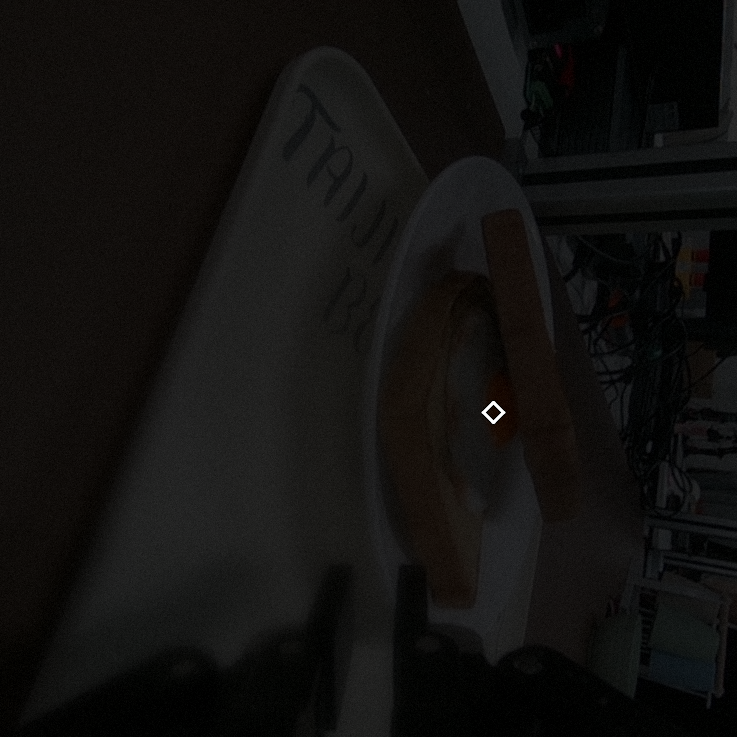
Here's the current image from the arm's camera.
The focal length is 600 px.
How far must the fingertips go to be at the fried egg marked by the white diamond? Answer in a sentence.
From the end effector fingertips to the fried egg marked by the white diamond it is 11.5 centimetres.
